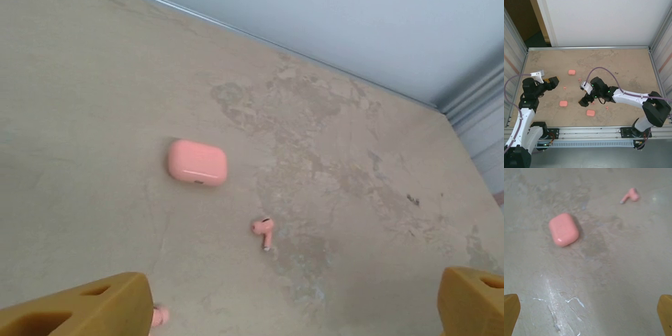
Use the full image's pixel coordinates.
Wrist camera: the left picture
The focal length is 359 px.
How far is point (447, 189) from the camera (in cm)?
67.6
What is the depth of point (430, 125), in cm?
80.9
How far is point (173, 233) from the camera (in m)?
0.316
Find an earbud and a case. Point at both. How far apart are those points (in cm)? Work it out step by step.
Earbud: at (264, 230), depth: about 36.4 cm
Case: at (196, 162), depth: about 35.1 cm
Difference across the image: about 9.5 cm
Depth difference = 36.4 - 35.1 = 1.3 cm
Straight-line distance = sqrt(difference across the image^2 + depth difference^2) = sqrt(9.5^2 + 1.3^2) = 9.6 cm
